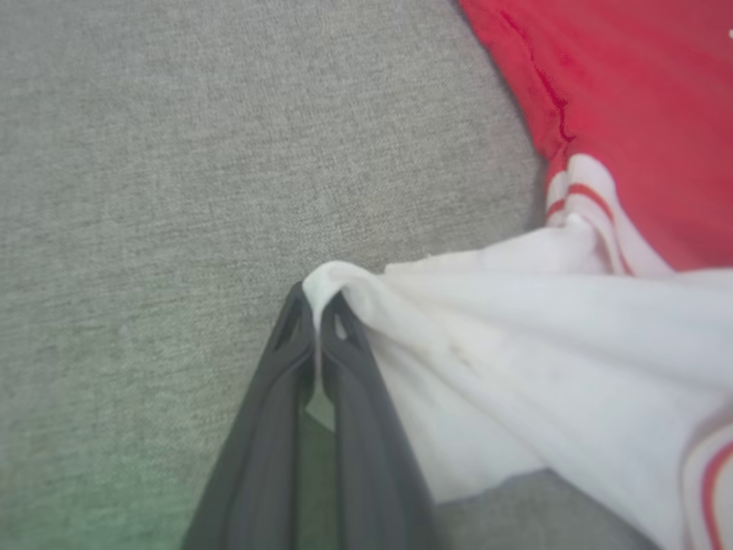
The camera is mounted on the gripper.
- how far apart the surface at (430, 270) and the surface at (34, 289)
Roughly is fine.
- 106 mm
- Along the viewing direction, how far away is the surface at (230, 152)? Roughly is fine.
- 109 mm
- Judging from the image, how far is the surface at (4, 315) from the surface at (53, 388)? Roughly is fine.
- 26 mm
- How far away does the surface at (53, 71) sit from the point where this was shot? Roughly is fine.
- 118 mm
- Which of these two is further from the camera: the surface at (73, 88), the surface at (34, 289)?
- the surface at (73, 88)
- Taking depth into account, what's the distance between the surface at (73, 88) and the surface at (230, 152)? Roughly is fine.
- 65 mm
- the depth at the surface at (53, 388)? Roughly is fine.
- 85 mm
- 40 mm — is the surface at (430, 270) closer than that to the camera?
- no
